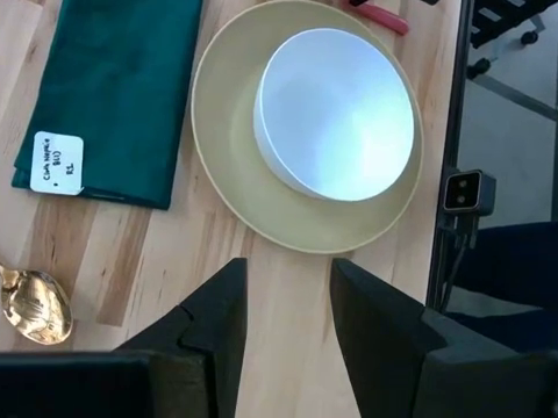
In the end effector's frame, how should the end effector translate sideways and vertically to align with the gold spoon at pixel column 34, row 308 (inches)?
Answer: Move the gripper 7.1 in left and 4.2 in down.
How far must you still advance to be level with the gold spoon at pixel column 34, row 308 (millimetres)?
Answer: 141 mm in the pointing direction.
